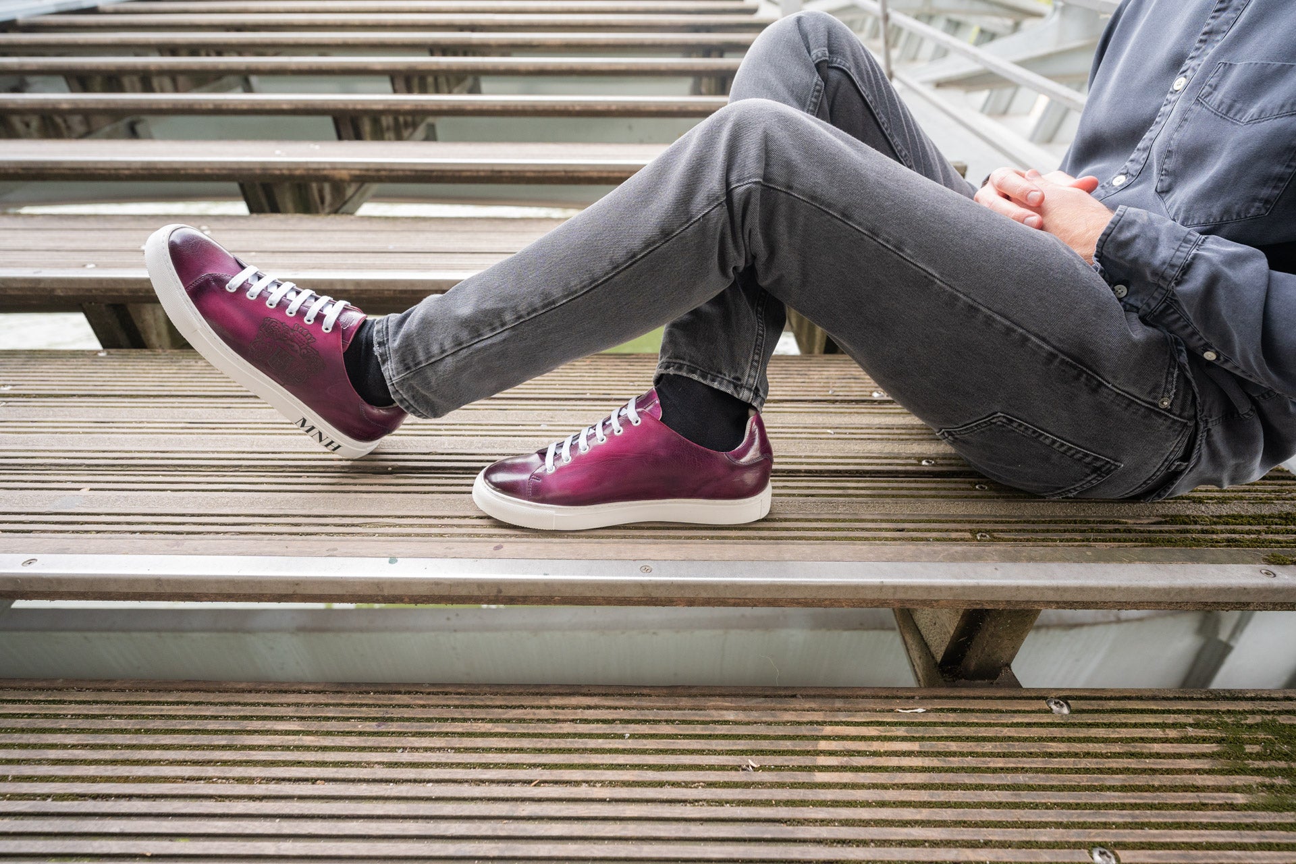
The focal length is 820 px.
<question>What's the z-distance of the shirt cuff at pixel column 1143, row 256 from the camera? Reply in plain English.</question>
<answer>Estimated at 70.5 cm.</answer>
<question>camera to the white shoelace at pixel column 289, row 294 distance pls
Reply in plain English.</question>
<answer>Somewhere near 86.4 cm.</answer>
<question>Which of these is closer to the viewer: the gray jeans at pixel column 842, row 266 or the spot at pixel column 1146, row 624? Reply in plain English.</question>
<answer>The gray jeans at pixel column 842, row 266 is closest.</answer>
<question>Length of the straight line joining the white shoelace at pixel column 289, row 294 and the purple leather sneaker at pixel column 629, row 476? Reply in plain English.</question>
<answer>They're about 40.8 cm apart.</answer>
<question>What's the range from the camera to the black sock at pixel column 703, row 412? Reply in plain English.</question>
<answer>Roughly 85.0 cm from the viewpoint.</answer>
